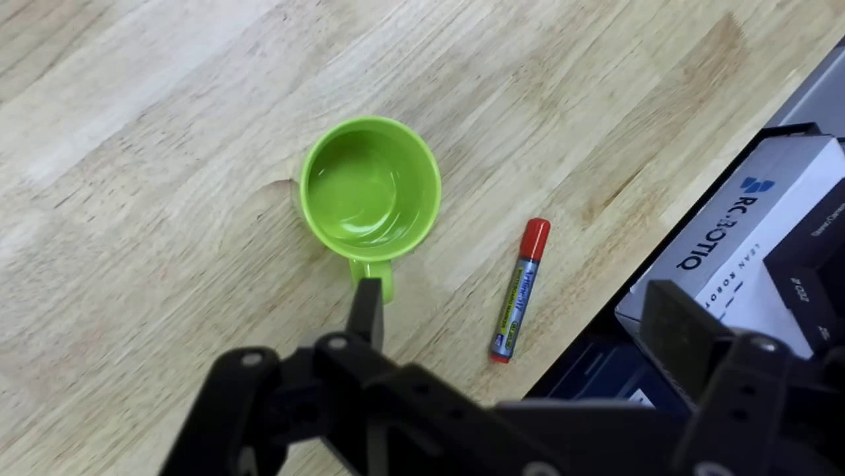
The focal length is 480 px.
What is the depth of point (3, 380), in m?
0.314
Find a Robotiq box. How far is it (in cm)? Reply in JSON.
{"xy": [719, 231], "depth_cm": 74.7}
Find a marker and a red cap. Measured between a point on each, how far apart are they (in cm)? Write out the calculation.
Marker: at (517, 290), depth ≈ 41.4 cm
Red cap: at (534, 238), depth ≈ 41.8 cm
Difference across the image ≈ 4.7 cm
Depth difference = 41.8 − 41.4 = 0.4 cm
Straight-line distance = √(difference across the image² + depth difference²) = √(4.7² + 0.4²) = 4.7 cm
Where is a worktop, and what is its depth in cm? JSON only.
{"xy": [166, 264], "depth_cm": 34.0}
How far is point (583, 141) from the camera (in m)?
0.443
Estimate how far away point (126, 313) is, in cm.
33.4
